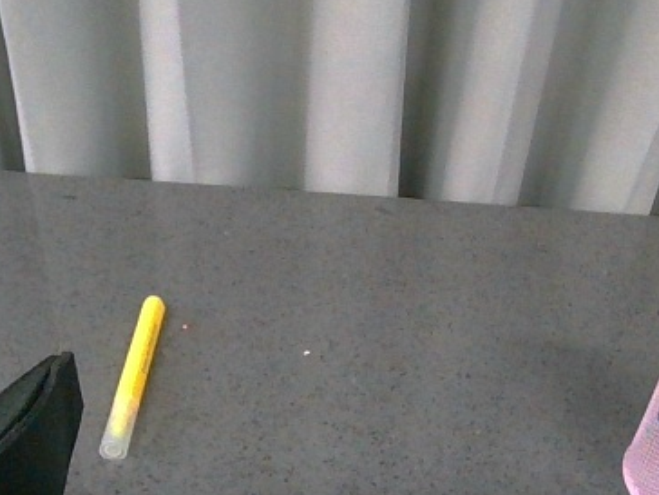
<question>Which has more distance from the camera: the spot at (373,343) or the spot at (583,214)?</question>
<answer>The spot at (583,214)</answer>
<question>I'd like the distance from the camera to the spot at (339,249). Roughly is fine.</question>
<answer>59cm</answer>
<question>How far away from the viewer does the spot at (370,40) sit? Roughly is fine.</question>
<answer>59cm</answer>
<question>The spot at (114,243) or the spot at (303,164), farther from camera?</question>
<answer>The spot at (303,164)</answer>
